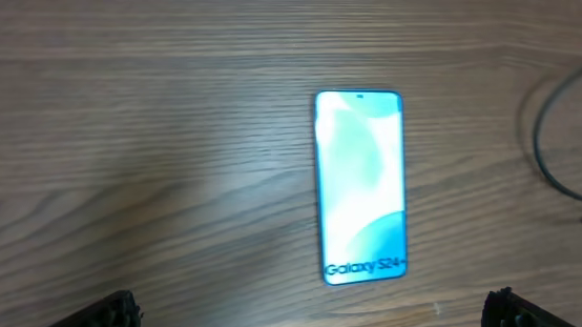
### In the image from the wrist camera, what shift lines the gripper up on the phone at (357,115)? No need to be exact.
4 centimeters right; 0 centimeters up

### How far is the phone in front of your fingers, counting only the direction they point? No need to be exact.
about 21 centimeters

